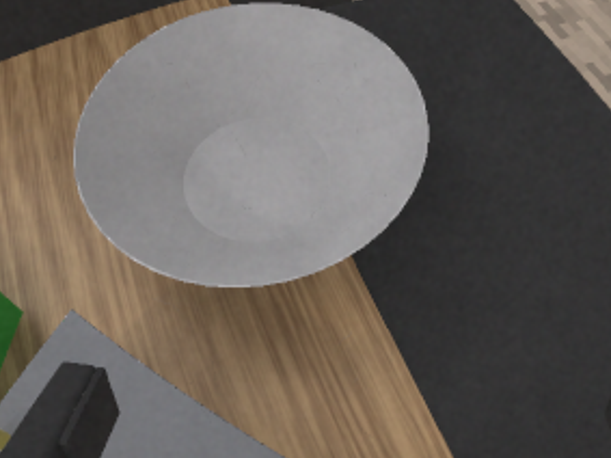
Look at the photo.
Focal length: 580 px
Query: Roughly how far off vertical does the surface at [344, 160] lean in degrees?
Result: roughly 46°
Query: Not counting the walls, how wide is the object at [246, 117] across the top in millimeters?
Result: roughly 158 millimeters
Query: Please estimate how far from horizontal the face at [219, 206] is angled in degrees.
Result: roughly 0°
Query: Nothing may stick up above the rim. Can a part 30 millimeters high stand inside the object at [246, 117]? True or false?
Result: true
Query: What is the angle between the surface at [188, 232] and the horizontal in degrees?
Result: roughly 44°
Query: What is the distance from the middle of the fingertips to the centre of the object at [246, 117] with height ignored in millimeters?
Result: roughly 145 millimeters
